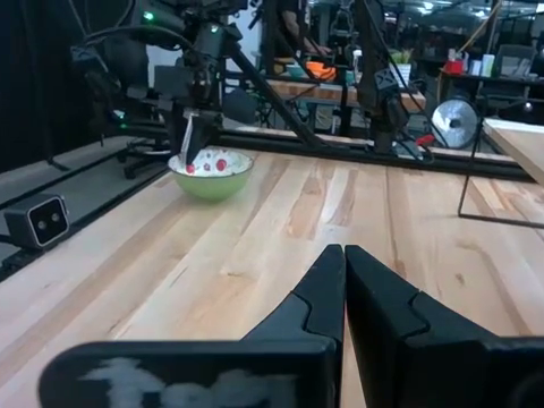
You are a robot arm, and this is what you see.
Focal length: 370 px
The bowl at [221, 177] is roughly 4.1 in across.
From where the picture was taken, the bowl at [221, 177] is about 20.2 in away.
